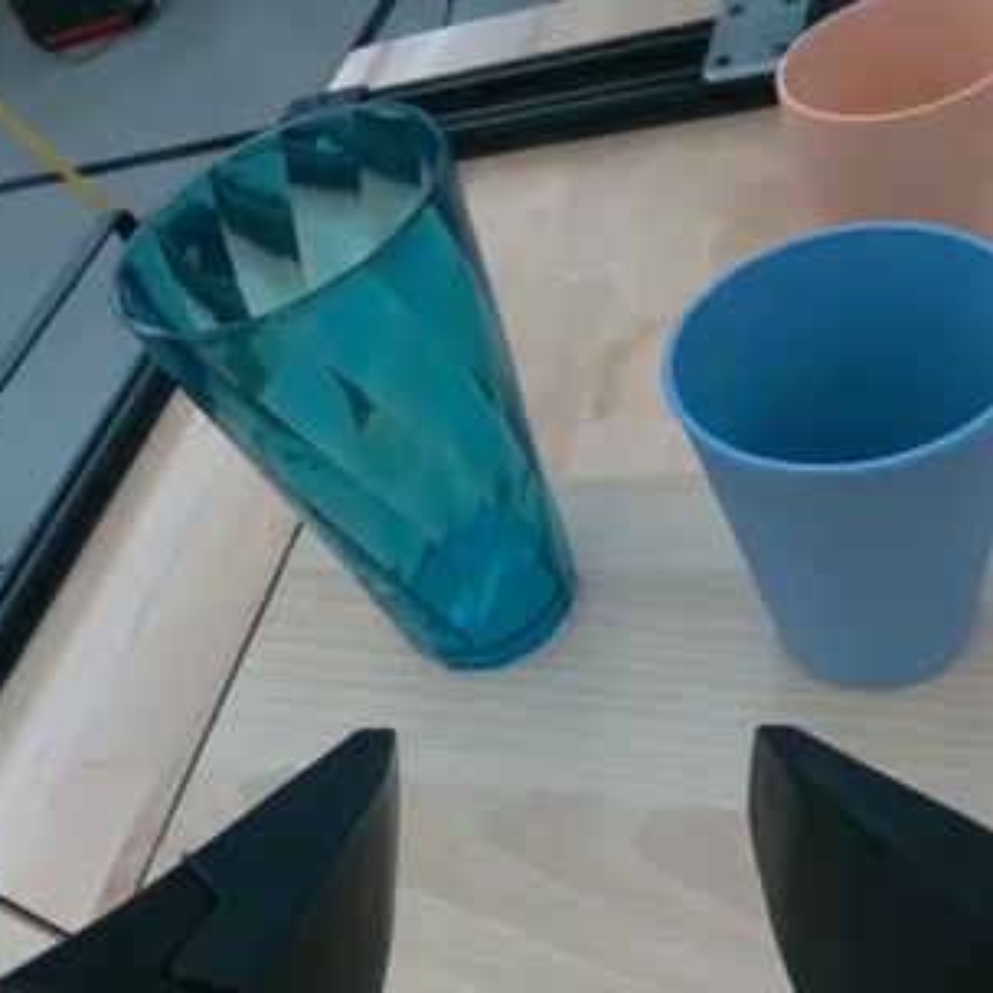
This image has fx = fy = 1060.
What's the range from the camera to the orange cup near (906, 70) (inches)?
14.6 in
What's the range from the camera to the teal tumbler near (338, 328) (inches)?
9.2 in
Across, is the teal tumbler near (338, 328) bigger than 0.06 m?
yes
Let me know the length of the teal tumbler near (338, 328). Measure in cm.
15.2 cm
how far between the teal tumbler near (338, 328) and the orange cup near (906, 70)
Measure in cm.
26.0 cm
